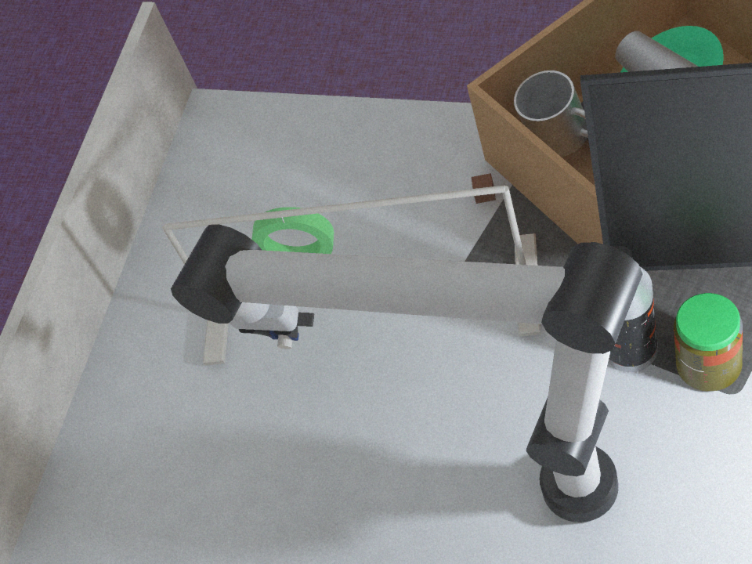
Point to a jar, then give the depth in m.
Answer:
(708, 341), 1.650 m

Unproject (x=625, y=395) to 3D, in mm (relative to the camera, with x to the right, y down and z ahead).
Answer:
(322, 147, 1767)

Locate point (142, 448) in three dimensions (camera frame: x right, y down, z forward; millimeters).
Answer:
(-322, 229, 1882)

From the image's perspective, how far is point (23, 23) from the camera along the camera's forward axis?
130.83 inches

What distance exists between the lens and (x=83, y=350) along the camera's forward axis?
196.8 centimetres

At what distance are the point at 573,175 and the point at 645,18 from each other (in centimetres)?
38.5

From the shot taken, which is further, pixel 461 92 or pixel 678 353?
pixel 461 92

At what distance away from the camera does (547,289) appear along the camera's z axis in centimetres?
128.0

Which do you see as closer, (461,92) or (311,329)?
(311,329)

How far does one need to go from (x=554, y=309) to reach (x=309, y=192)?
858 millimetres

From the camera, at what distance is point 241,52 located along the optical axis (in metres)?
3.113

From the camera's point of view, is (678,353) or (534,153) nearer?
(678,353)

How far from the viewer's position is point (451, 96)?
2.908 metres

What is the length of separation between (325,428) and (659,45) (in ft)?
2.255

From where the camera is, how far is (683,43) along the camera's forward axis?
1.929m

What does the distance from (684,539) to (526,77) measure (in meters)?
0.681

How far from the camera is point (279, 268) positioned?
1395mm

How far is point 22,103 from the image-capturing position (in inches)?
125.11
